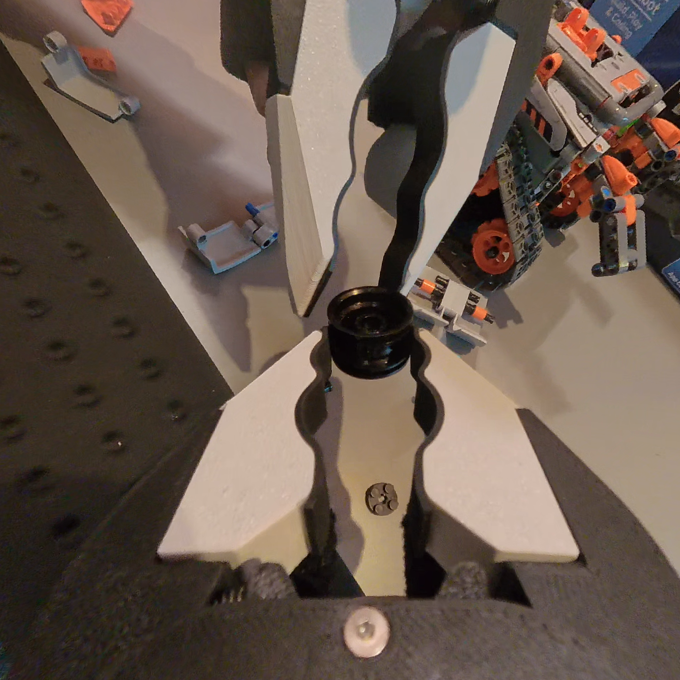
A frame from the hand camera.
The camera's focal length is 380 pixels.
> Which is closer to where the photo was taken from, point (92, 154) or point (669, 88)? Answer in JSON.
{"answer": "point (92, 154)"}
> Kindly provide the distance between point (451, 165) and point (568, 65). In centimetres, please. No need to be exact. Answer in JSON.
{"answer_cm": 13}
> How far off is point (568, 65) from whoever took this picture? In centimetres, please. No need to be exact. Answer in JSON.
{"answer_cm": 20}
> Could you work out the distance between point (669, 88) and point (590, 202)? In centimetres, please. No need to be exact. Answer in JSON.
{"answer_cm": 21}
